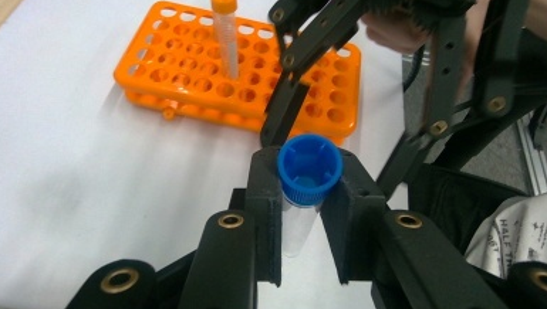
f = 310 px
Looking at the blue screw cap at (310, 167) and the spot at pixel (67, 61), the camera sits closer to the blue screw cap at (310, 167).
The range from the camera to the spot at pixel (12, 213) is 0.275 m.
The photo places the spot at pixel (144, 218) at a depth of 0.287 m.
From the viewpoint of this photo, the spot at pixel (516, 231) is 0.361 m away.
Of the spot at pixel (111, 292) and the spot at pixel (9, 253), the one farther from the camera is the spot at pixel (9, 253).
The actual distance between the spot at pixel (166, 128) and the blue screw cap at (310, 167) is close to 0.262 m.
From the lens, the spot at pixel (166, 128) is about 0.331 m away.
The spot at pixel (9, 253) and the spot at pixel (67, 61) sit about 0.215 m from each other.
